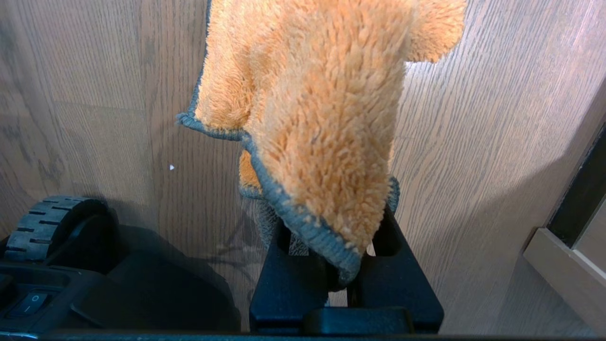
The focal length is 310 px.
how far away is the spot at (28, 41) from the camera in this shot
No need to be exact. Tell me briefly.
About 15 inches.
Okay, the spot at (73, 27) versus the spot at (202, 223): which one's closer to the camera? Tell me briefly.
Should be the spot at (73, 27).
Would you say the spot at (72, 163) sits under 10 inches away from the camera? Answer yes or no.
No
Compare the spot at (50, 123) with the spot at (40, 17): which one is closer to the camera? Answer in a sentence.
That would be the spot at (40, 17).
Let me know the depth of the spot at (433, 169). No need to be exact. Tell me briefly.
Roughly 17 inches from the viewpoint.
